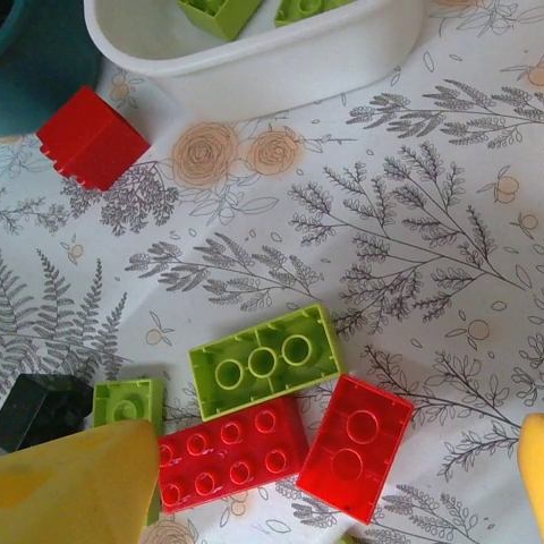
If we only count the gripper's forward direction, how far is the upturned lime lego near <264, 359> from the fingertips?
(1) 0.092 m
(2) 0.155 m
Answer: 1
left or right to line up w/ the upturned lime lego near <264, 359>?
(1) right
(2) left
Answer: 2
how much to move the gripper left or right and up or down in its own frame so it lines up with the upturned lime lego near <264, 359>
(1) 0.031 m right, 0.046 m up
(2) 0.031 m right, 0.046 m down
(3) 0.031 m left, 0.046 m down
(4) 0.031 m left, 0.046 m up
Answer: 3
